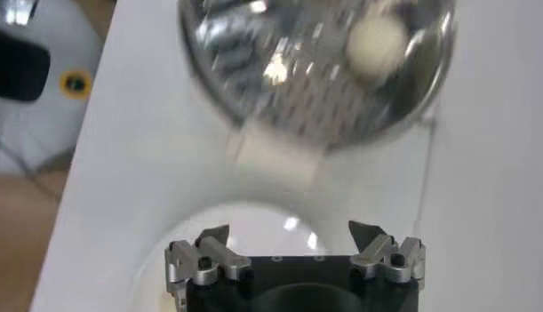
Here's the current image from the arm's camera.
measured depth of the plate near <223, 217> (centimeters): 43.4
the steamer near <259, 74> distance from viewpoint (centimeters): 33.1
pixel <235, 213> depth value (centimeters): 43.8
